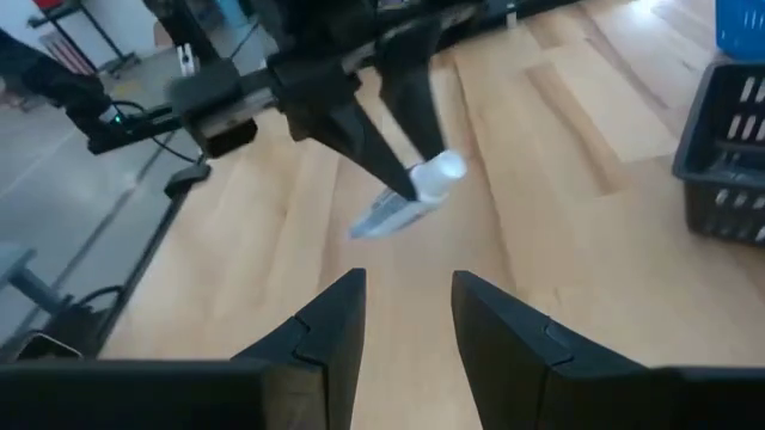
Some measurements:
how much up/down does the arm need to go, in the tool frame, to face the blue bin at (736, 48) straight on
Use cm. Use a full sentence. The end-effector-frame vertical offset from the gripper line to the blue bin at (736, 48) comes out to 7.4cm up.
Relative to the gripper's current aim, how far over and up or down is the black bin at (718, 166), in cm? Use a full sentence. The gripper is lined up with the black bin at (718, 166) once it moves 20.6cm right and 0.0cm up.
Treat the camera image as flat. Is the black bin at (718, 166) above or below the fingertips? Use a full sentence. In the camera image, the black bin at (718, 166) is above the fingertips.
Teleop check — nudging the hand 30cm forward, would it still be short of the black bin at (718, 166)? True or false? false
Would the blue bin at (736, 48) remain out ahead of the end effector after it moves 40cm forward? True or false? false
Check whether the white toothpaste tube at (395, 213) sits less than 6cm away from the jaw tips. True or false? false
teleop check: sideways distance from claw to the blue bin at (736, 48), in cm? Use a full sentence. The left/right displacement of the blue bin at (736, 48) relative to the tool tip is 27.3cm right.
